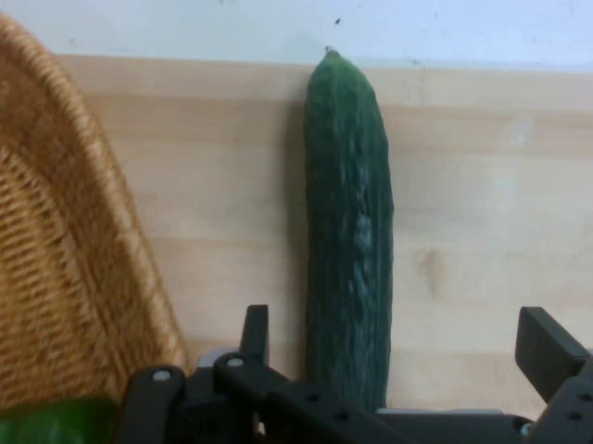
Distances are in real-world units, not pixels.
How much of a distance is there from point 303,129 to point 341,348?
0.112 metres

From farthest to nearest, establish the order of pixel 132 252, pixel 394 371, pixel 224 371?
1. pixel 394 371
2. pixel 132 252
3. pixel 224 371

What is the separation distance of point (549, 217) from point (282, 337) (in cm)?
15.2

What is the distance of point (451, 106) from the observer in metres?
0.303

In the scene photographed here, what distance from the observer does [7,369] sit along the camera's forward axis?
10.32 inches

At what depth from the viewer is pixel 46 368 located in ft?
0.860

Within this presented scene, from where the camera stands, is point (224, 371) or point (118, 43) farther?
point (118, 43)

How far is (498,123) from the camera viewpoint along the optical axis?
0.990ft

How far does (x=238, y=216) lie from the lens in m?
0.295

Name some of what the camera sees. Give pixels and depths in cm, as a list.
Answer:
- cucumber (347, 249): 25.4 cm

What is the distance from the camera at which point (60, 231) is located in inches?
10.56

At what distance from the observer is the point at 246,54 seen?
1.006 ft

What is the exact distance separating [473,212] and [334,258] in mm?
87

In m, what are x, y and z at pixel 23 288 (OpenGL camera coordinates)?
(-0.129, -0.032, -0.268)

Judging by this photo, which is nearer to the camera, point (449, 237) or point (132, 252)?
point (132, 252)

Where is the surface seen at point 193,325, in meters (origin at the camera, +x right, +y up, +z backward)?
(-0.053, -0.053, -0.287)

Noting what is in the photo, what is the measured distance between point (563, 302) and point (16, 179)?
279 mm

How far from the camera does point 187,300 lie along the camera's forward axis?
0.289 meters
